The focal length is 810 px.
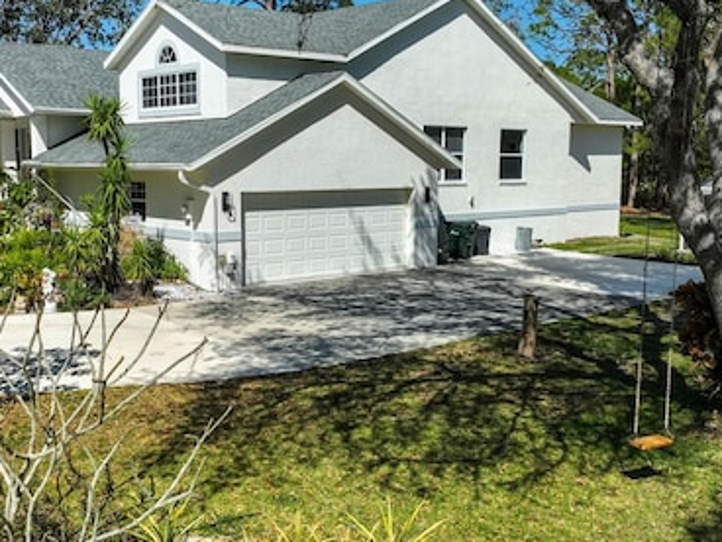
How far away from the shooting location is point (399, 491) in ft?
22.8

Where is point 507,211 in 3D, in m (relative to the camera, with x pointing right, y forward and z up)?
(4.24, 23.64, 1.74)

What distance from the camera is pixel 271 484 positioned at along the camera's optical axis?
7060 millimetres

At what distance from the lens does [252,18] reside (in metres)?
20.6

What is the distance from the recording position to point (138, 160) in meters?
17.5

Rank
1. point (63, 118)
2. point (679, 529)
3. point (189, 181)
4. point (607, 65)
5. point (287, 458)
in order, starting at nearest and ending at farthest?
point (679, 529) < point (287, 458) < point (189, 181) < point (63, 118) < point (607, 65)

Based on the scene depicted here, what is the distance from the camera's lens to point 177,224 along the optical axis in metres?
17.3

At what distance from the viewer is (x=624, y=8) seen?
26.2ft

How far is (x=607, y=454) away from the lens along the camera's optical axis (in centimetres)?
791

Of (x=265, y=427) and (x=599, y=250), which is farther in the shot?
(x=599, y=250)

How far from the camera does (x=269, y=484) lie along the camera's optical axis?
23.2ft

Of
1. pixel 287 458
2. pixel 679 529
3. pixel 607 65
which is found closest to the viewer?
pixel 679 529

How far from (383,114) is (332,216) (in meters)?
2.66

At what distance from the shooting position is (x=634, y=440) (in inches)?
288

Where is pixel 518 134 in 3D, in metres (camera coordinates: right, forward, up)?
(4.63, 23.95, 4.01)

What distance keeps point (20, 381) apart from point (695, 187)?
801 cm

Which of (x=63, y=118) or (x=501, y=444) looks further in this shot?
(x=63, y=118)

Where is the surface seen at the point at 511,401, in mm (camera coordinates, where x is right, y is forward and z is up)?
(1733, 9416, -1512)

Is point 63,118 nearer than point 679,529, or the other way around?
point 679,529

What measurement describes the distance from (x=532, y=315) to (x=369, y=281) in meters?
7.03

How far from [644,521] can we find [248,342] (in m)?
7.10

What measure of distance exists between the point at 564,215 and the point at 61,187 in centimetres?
1515

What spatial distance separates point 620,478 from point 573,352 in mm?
4364
